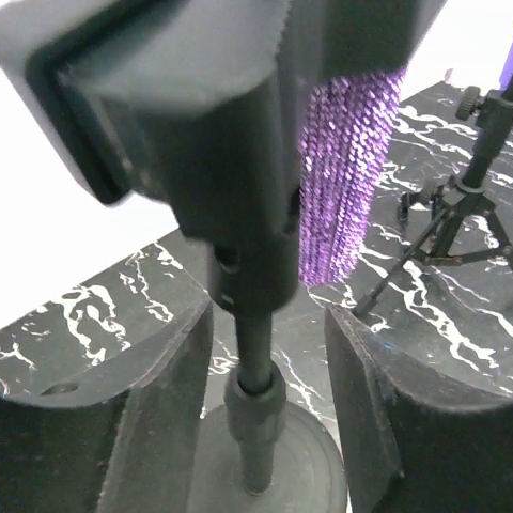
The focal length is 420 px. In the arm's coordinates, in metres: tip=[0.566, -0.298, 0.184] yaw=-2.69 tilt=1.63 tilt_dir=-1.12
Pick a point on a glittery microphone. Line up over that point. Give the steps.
Glittery microphone: at (351, 160)
Going straight down, the gripper lands at: (266, 462)
Gap right in the picture ~ 0.021 m
Gap up in the picture ~ 0.004 m
Picture right, in the arm's axes = (cos(yaw), sin(yaw)) = (cos(-2.69), sin(-2.69)) = (-0.900, -0.436)
Picture up, in the arm's axes = (-sin(yaw), cos(yaw)) = (0.436, -0.900)
Move = gap right * picture right + gap up * picture up = 0.021 * (-0.900, -0.436) + 0.004 * (0.436, -0.900) = (-0.017, -0.013) m
Target = tip + move = (0.566, -0.298) + (-0.017, -0.013) = (0.549, -0.311) m
Distance to move = sqrt((-0.017)**2 + (-0.013)**2) = 0.021 m
Lined up already (within 0.02 m)? 0.021 >= 0.02, so no
